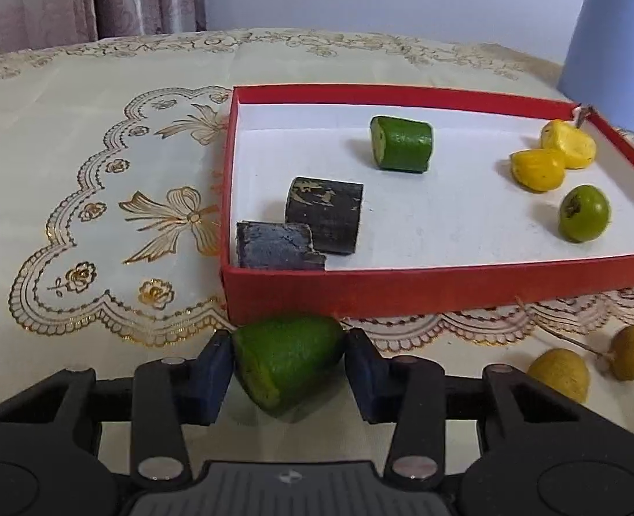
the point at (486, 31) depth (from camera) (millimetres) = 1046
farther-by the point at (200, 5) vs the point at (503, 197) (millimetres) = 819
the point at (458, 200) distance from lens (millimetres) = 259
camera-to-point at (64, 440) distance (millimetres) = 62
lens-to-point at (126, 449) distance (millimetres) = 130
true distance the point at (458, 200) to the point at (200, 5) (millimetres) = 1164
